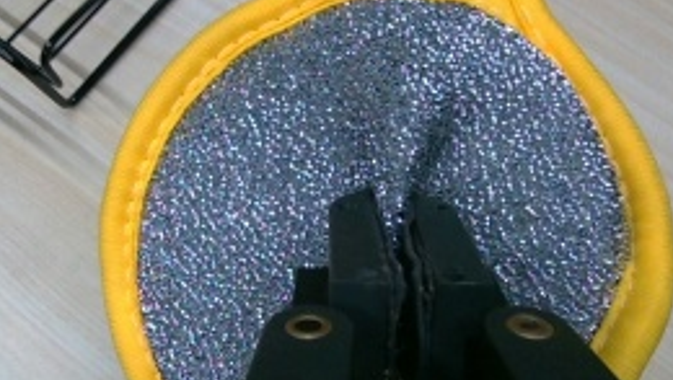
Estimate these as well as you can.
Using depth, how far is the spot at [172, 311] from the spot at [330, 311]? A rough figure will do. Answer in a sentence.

The actual distance between the spot at [172, 311] and the spot at [330, 311] is close to 6 centimetres.

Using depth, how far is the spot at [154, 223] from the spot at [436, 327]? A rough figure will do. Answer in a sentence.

The actual distance between the spot at [154, 223] and the spot at [436, 327] is close to 8 centimetres.

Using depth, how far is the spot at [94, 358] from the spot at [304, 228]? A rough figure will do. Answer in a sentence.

The actual distance between the spot at [94, 358] and the spot at [304, 228] is close to 15 centimetres.

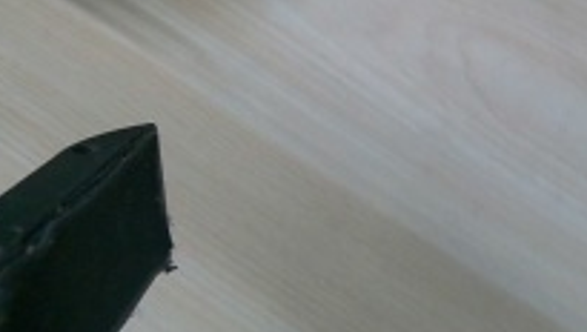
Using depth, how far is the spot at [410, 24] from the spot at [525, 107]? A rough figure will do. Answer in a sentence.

The actual distance between the spot at [410, 24] and the spot at [525, 107] is close to 5 centimetres.

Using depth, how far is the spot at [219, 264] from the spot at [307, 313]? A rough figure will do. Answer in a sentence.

The actual distance between the spot at [219, 264] and the spot at [307, 313] is close to 3 centimetres.

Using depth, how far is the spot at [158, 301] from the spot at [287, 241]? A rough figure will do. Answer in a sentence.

The actual distance between the spot at [158, 301] and the spot at [287, 241] is close to 4 centimetres.

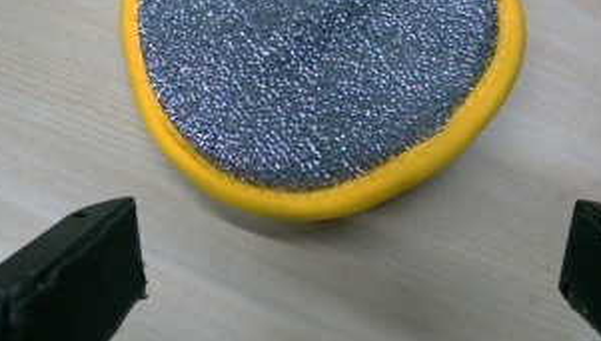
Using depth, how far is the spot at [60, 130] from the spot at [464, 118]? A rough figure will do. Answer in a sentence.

The actual distance between the spot at [60, 130] and the spot at [464, 118] is close to 14 centimetres.

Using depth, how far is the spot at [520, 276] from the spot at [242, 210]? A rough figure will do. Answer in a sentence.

The actual distance between the spot at [520, 276] and the spot at [242, 210] is close to 9 centimetres.

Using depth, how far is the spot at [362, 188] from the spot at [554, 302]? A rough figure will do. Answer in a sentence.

The actual distance between the spot at [362, 188] and the spot at [554, 302] is close to 7 centimetres.

